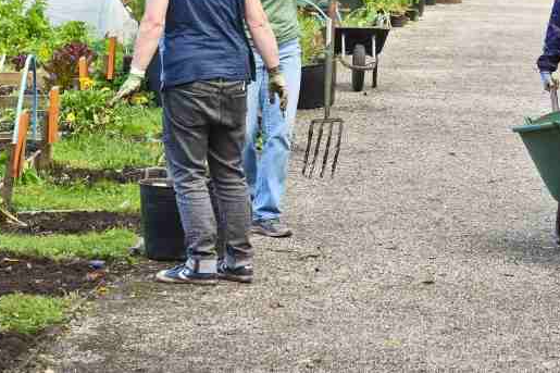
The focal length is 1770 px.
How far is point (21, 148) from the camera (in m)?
9.188
